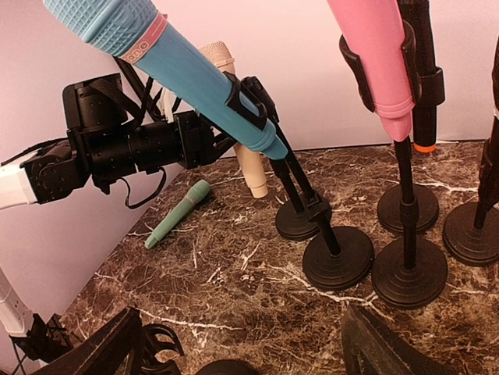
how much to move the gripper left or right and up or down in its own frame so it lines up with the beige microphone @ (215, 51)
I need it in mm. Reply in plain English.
In the gripper frame, pointing the fingers straight at the beige microphone @ (215, 51) calls for a shift of 35 mm to the left and 110 mm up.

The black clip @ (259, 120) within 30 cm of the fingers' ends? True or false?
True

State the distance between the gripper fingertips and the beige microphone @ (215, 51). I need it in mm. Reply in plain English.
The straight-line distance between the gripper tips and the beige microphone @ (215, 51) is 305 mm.

